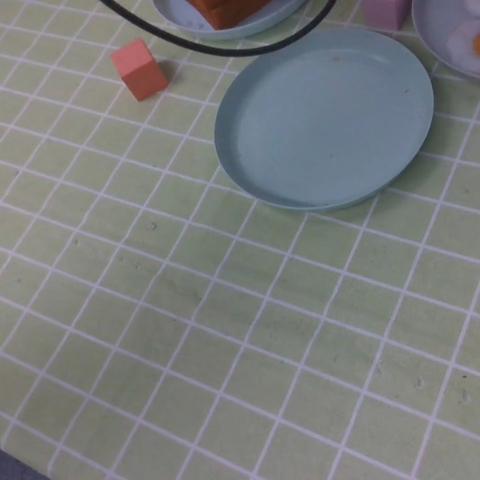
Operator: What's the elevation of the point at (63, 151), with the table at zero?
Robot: Its height is 0.0cm.
